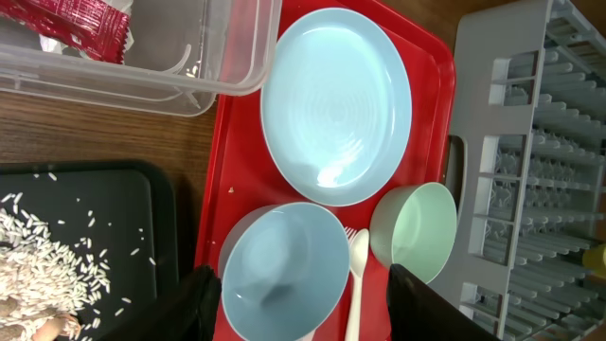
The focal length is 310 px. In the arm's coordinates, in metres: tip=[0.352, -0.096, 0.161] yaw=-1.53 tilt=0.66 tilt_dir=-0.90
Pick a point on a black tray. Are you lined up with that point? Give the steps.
Black tray: at (123, 188)
Spot straight below the gripper: (184, 196)
Error right in the picture ≈ -0.042 m
Error up in the picture ≈ 0.009 m
Picture right, in the arm's axes = (cos(yaw), sin(yaw)) = (cos(-1.53), sin(-1.53)) = (0.041, -0.999)
Picture up, in the arm's axes = (-sin(yaw), cos(yaw)) = (0.999, 0.041)
Move = error right × picture right + error up × picture up = -0.042 × (0.041, -0.999) + 0.009 × (0.999, 0.041) = (0.007, 0.042) m
New position = tip + move = (0.352, -0.096) + (0.007, 0.042) = (0.359, -0.054) m
Length of the move = √(0.007² + 0.042²) = 0.043 m
Lined up (within 0.02 m)? 0.043 ≥ 0.02, so no
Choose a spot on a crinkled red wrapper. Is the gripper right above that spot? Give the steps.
Crinkled red wrapper: at (82, 23)
Spot straight below the gripper: (184, 196)
Error right in the picture ≈ -0.058 m
Error up in the picture ≈ 0.099 m
Picture right, in the arm's axes = (cos(yaw), sin(yaw)) = (cos(-1.53), sin(-1.53)) = (0.041, -0.999)
Picture up, in the arm's axes = (-sin(yaw), cos(yaw)) = (0.999, 0.041)
Move = error right × picture right + error up × picture up = -0.058 × (0.041, -0.999) + 0.099 × (0.999, 0.041) = (0.097, 0.062) m
New position = tip + move = (0.352, -0.096) + (0.097, 0.062) = (0.449, -0.034) m
Length of the move = √(0.097² + 0.062²) = 0.115 m
Lined up (within 0.02 m)? 0.115 ≥ 0.02, so no
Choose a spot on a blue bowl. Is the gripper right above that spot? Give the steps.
Blue bowl: at (285, 250)
Spot straight below the gripper: (184, 196)
Error right in the picture ≈ 0.089 m
Error up in the picture ≈ -0.059 m
Picture right, in the arm's axes = (cos(yaw), sin(yaw)) = (cos(-1.53), sin(-1.53)) = (0.041, -0.999)
Picture up, in the arm's axes = (-sin(yaw), cos(yaw)) = (0.999, 0.041)
Move = error right × picture right + error up × picture up = 0.089 × (0.041, -0.999) + (-0.059) × (0.999, 0.041) = (-0.055, -0.091) m
New position = tip + move = (0.352, -0.096) + (-0.055, -0.091) = (0.297, -0.187) m
Length of the move = √((-0.055)² + (-0.091)²) = 0.106 m
Lined up (within 0.02 m)? 0.106 ≥ 0.02, so no
